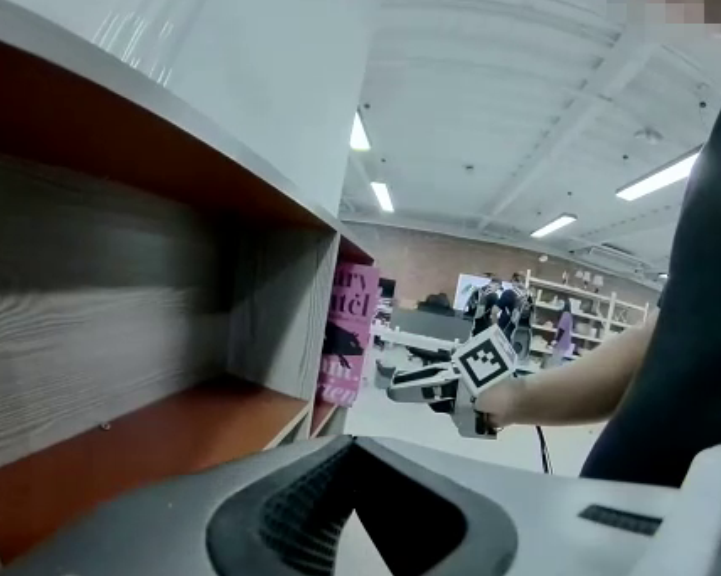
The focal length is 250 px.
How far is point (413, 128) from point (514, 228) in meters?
2.840

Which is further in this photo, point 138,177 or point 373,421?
point 373,421

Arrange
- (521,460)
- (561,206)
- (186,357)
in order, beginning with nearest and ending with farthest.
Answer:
(186,357) < (521,460) < (561,206)

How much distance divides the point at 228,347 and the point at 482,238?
188.00 inches

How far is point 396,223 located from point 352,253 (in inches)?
168.91

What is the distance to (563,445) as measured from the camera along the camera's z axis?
1.988m

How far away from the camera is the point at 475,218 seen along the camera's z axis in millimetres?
4167

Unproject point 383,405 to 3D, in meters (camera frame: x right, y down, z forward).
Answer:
(0.244, 1.218, 2.481)

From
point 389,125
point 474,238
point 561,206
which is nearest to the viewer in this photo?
point 389,125

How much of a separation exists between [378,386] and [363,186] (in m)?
2.949

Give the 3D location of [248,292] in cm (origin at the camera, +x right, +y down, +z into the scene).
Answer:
(-13.9, 0.4, 30.0)

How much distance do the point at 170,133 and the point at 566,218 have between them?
156.37 inches

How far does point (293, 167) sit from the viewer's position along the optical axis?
402mm

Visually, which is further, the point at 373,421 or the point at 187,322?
the point at 373,421

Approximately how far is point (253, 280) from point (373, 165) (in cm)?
365.2

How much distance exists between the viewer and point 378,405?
2469mm

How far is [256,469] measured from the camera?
7.1 cm

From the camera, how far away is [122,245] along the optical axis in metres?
0.162

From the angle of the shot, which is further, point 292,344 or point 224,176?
point 292,344

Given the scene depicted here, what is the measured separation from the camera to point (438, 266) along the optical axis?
4485 millimetres

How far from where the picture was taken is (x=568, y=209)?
3216 millimetres

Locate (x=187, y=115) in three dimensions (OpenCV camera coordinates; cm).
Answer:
(-6.7, -7.0, 8.0)

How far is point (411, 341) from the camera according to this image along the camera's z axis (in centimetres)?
250.0
